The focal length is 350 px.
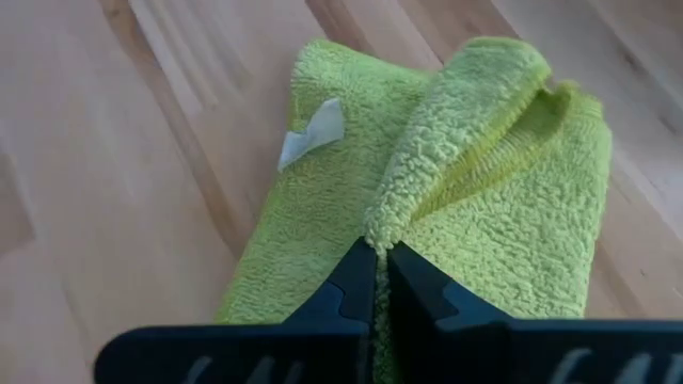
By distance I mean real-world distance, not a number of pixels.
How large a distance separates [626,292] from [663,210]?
0.043 meters

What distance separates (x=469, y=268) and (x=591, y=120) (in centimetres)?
8.1

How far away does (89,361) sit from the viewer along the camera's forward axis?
15.9 centimetres

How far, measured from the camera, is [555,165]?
0.134 m

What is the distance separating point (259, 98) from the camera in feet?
0.595

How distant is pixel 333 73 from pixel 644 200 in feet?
0.520

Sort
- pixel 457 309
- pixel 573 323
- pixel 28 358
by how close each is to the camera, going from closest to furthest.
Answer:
1. pixel 573 323
2. pixel 457 309
3. pixel 28 358

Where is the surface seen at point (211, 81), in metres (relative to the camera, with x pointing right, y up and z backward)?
(-0.073, 0.060, -0.185)

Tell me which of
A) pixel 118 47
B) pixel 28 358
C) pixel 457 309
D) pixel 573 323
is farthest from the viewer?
pixel 118 47

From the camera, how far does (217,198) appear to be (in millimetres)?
172

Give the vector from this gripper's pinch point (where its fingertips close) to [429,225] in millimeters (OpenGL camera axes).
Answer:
(19, 6, -17)

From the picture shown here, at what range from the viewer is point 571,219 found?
128mm

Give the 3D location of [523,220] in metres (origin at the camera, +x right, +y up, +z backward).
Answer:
(0.065, -0.010, -0.128)

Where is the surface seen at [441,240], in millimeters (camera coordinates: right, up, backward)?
(34, -17, -125)

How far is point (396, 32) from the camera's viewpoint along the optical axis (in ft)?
0.608

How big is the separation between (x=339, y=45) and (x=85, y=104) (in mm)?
142

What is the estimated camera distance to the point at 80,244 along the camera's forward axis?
0.559 ft

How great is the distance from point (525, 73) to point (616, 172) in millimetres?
83

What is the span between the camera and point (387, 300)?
0.090m

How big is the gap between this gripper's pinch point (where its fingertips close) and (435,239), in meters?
0.026

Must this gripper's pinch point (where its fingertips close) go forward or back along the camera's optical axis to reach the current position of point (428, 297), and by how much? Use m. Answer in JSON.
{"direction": "back", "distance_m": 0.042}

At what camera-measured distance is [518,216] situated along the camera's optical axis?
0.129 metres

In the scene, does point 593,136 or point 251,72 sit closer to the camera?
point 593,136

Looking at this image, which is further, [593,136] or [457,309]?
[593,136]

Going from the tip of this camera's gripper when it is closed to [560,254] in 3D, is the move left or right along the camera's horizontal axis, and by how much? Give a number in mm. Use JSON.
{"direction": "right", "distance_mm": 66}

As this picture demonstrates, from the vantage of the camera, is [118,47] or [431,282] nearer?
[431,282]

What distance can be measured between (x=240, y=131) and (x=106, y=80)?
3.29 inches
